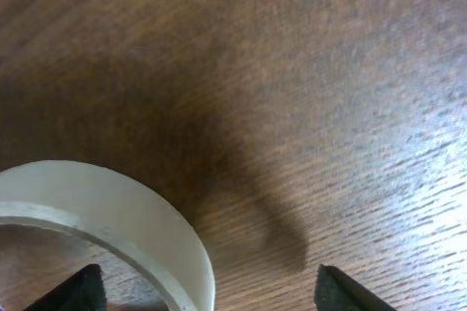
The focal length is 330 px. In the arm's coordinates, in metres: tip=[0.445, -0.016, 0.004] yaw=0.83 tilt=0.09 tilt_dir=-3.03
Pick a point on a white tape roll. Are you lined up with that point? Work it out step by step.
White tape roll: pixel (70, 197)
Spot straight below the gripper: (211, 280)
Offset right in the picture ≈ -0.035 m
Offset up in the picture ≈ 0.029 m
Picture right, in the arm's axes = (cos(yaw), sin(yaw)) = (cos(0.83), sin(0.83)) = (0.675, 0.738)
Picture up, in the arm's axes = (-sin(yaw), cos(yaw)) = (-0.738, 0.675)
Move = offset right × picture right + offset up × picture up = -0.035 × (0.675, 0.738) + 0.029 × (-0.738, 0.675) = (-0.045, -0.006) m
Goal = tip + move = (0.445, -0.016) + (-0.045, -0.006) = (0.400, -0.022) m
Length of the move = √((-0.045)² + (-0.006)²) = 0.045 m
Lined up (within 0.02 m)? 0.045 ≥ 0.02, so no
